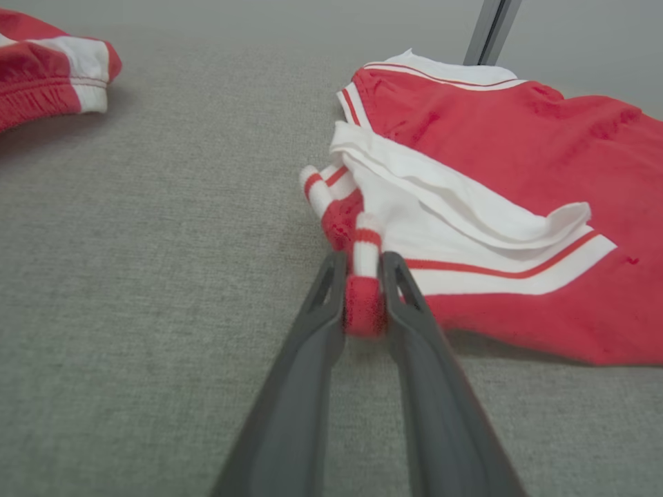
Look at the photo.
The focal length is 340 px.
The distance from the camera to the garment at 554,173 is 8 in.
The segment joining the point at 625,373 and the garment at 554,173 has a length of 5 in.
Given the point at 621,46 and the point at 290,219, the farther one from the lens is the point at 621,46.
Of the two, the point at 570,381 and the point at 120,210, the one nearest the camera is the point at 570,381.
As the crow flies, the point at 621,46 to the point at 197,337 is 33 in.
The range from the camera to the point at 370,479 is 4 in.
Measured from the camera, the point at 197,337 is 5 in away.
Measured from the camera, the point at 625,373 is 5 in away.
